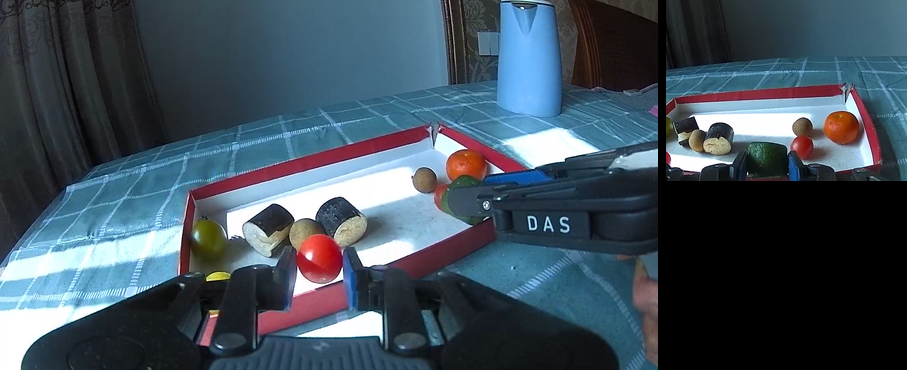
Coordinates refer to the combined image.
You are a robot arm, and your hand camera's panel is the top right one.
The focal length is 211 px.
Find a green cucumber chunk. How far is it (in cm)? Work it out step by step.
Position in the image: (766, 157)
Edge pixels: (767, 142), (767, 177)
Size in the image = 177 - 142 = 35 px
Physical size ≈ 2.3 cm
Depth = focal length * physical size / size in the image = 211 * 2.3 / 35 = 13.9 cm
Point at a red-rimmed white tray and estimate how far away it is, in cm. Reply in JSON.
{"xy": [759, 93], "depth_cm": 35.1}
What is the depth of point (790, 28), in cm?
114.9
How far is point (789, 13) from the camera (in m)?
1.108
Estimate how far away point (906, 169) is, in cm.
18.3
